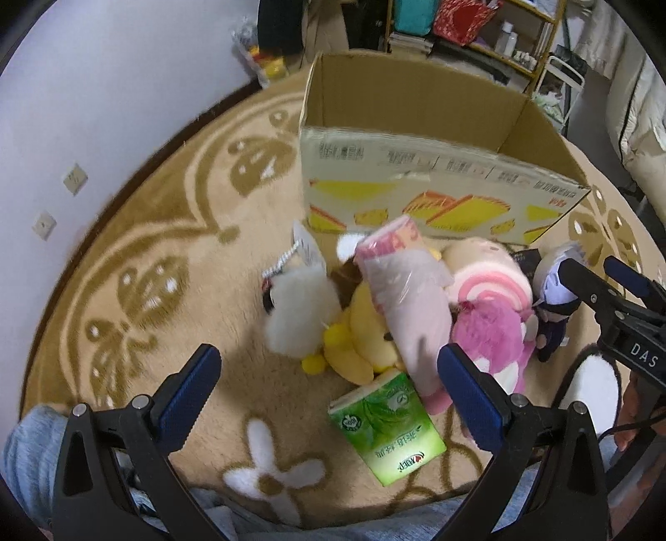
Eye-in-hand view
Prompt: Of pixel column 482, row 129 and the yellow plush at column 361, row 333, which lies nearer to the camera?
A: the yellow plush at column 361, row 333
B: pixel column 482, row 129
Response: A

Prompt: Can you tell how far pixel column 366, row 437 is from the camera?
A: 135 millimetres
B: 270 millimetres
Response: A

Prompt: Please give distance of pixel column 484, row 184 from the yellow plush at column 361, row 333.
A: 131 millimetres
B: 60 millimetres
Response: A

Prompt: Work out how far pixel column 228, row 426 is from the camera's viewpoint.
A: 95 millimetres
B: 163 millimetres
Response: B

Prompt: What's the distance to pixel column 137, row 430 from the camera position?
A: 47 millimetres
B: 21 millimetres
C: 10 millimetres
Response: A

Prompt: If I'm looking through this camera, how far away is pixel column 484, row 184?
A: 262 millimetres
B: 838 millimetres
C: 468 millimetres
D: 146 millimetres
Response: D

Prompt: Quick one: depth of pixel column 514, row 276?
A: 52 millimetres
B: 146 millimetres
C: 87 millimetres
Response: B

